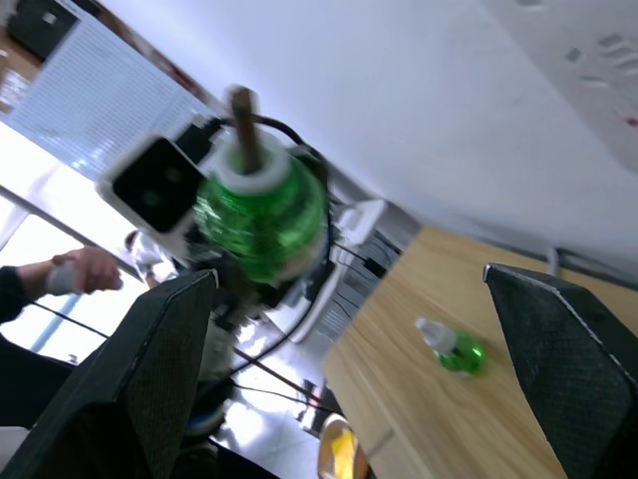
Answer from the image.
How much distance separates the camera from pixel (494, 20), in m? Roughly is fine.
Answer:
~0.22 m
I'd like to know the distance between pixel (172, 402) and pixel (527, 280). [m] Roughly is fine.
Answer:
~0.08 m
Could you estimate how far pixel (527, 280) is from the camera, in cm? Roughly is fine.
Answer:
~9 cm
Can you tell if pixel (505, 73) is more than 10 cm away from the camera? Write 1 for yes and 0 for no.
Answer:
1
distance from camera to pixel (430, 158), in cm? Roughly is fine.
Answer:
~49 cm
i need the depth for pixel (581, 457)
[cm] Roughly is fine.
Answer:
~7 cm
